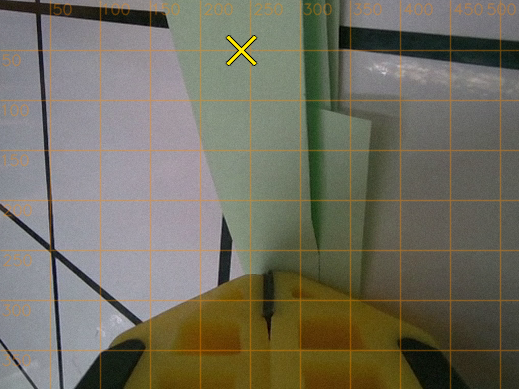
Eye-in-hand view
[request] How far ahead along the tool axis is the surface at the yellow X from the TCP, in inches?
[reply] 0.7
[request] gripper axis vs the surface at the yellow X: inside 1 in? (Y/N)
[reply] N
